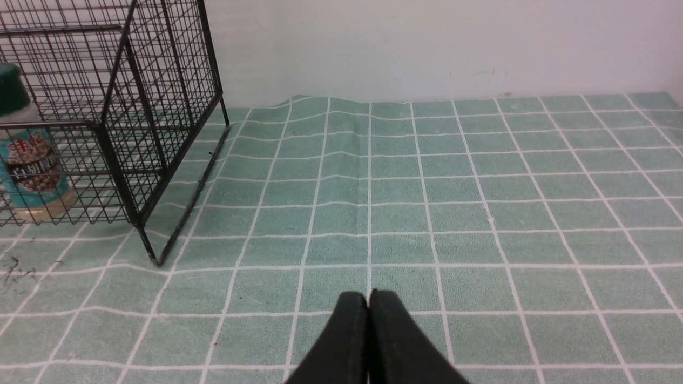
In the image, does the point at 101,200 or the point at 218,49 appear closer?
the point at 101,200

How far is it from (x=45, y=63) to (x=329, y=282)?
1.460 feet

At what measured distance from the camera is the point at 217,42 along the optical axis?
559 millimetres

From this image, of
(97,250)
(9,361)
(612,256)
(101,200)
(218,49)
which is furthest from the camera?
(218,49)

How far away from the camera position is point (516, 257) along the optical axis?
358mm

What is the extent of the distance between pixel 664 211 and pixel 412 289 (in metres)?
0.225

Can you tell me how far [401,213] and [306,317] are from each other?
0.131 meters

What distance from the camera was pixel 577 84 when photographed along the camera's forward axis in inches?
22.67

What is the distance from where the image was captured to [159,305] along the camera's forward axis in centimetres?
34.1

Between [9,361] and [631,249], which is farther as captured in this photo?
[631,249]

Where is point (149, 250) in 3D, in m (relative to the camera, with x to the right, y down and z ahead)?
(-0.140, 0.043, 0.363)

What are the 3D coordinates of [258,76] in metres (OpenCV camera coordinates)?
(-0.098, -0.135, 0.582)

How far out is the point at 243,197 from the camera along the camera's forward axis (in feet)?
1.459

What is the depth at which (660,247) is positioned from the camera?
358mm

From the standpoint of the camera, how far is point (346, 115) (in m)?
0.558

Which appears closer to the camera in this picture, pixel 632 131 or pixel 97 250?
pixel 97 250

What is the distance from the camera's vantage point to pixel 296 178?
0.463 meters

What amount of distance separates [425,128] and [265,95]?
0.650ft

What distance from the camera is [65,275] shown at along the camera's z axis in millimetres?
372

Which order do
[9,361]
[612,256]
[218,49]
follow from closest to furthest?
[9,361], [612,256], [218,49]

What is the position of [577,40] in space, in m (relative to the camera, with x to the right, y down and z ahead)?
(0.263, -0.168, 0.545)

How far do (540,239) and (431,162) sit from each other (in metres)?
0.138

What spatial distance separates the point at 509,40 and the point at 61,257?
0.488 m
